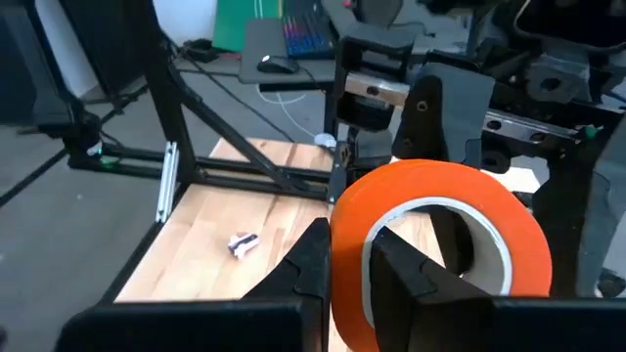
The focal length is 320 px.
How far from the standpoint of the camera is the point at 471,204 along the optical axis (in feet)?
0.314

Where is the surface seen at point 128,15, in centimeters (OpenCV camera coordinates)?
(-27.7, -23.1, 45.6)

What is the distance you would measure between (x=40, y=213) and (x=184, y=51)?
1.947 m

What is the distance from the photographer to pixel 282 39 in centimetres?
116.0

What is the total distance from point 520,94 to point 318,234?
12.1 centimetres

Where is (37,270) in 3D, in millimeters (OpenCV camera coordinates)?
(-1280, 432, 1427)

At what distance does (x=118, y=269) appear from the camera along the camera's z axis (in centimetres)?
58.0

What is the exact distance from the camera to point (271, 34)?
47.27 inches

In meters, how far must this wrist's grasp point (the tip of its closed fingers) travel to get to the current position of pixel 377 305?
0.030

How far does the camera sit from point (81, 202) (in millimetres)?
1739

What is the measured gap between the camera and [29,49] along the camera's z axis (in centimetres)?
56.5

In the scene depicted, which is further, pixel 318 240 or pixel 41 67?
pixel 41 67

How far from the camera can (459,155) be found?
0.127 metres

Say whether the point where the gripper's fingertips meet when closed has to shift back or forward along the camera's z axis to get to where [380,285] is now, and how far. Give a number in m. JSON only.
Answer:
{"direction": "back", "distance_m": 0.027}

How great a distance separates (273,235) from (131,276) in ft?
0.785

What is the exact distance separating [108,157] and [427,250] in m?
0.713

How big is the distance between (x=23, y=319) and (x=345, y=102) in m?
1.739

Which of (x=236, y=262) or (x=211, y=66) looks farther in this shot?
(x=211, y=66)

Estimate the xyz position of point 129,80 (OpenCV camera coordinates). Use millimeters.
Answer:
(-1605, -795, 2657)

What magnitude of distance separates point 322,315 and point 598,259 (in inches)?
4.28

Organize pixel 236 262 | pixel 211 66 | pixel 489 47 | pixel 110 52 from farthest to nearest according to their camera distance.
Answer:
pixel 211 66 → pixel 110 52 → pixel 236 262 → pixel 489 47

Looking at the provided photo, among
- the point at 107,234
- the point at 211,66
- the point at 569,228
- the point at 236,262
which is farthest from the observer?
the point at 211,66

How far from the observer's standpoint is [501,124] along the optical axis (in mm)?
154

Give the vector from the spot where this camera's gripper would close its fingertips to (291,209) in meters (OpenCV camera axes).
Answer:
(-0.067, 0.051, 0.528)

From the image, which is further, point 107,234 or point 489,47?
point 107,234

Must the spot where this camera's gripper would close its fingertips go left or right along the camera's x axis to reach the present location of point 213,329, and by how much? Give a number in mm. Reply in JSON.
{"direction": "left", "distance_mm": 23}

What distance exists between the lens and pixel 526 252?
97mm
